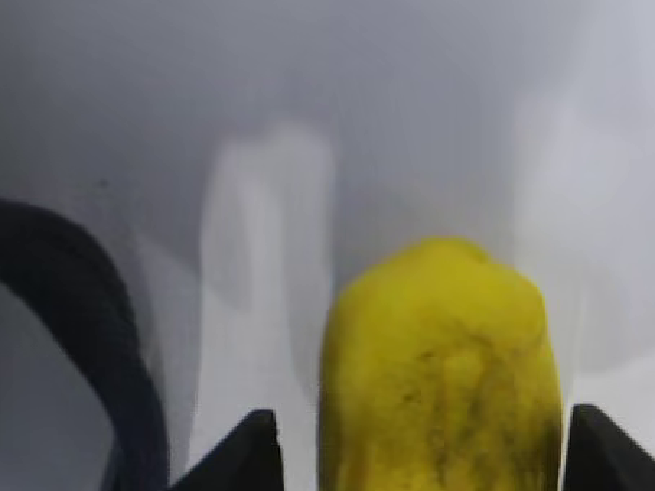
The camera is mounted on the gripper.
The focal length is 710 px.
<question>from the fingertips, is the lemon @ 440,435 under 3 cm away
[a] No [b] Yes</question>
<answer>[b]</answer>
